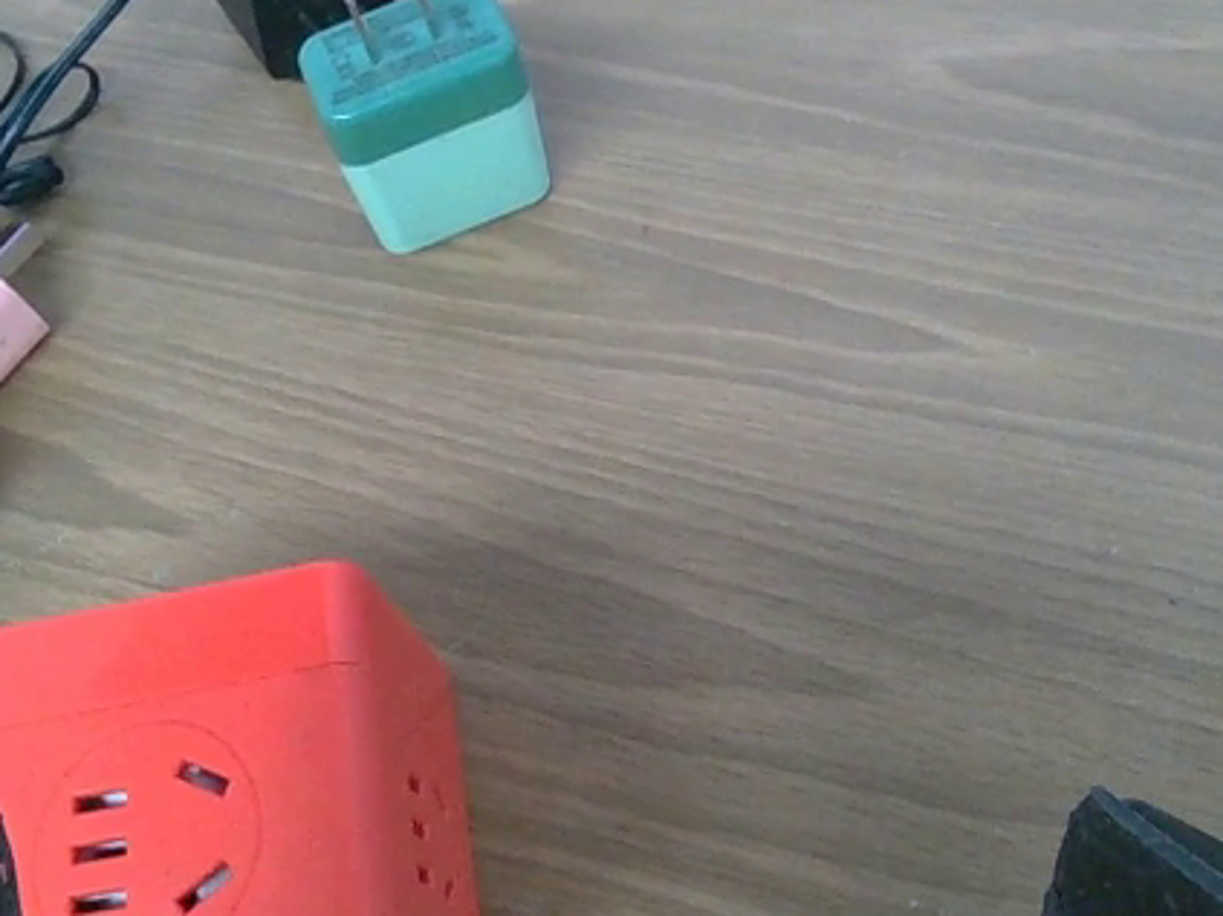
> To pass between the green plug and the red socket cube @ (x=221, y=807) without going around either, which side of the green plug should the fingers skim past, left or right?
A: right
B: left
B: left
> Which way in the image would the red socket cube @ (x=221, y=807) need to slide to cover the green plug, right or left?
A: left
B: right
B: right
> Would the camera flash's light be stronger by the time it reached the red socket cube @ (x=221, y=807) than at the green plug?
A: no
B: yes
B: yes
